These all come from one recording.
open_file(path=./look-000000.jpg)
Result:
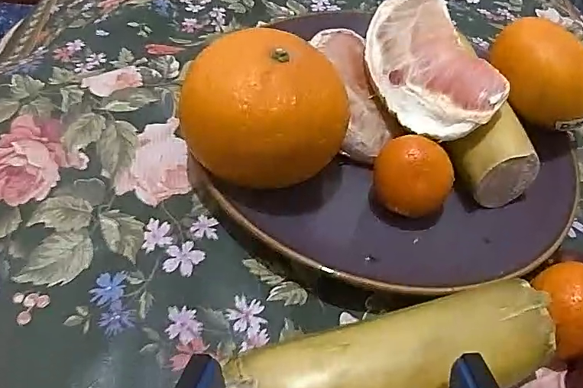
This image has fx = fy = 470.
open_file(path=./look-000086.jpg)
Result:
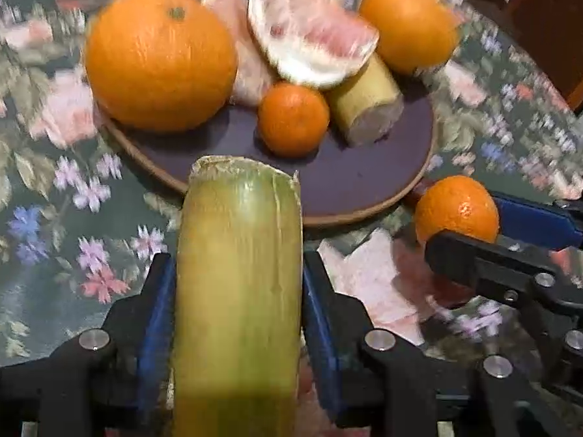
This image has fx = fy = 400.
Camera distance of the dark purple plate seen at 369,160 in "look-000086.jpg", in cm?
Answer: Its depth is about 20.0 cm.
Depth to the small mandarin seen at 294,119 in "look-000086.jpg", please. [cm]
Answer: The camera is 17.7 cm from the small mandarin seen at 294,119 in "look-000086.jpg".
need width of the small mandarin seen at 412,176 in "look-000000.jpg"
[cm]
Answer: Approximately 3.4 cm.
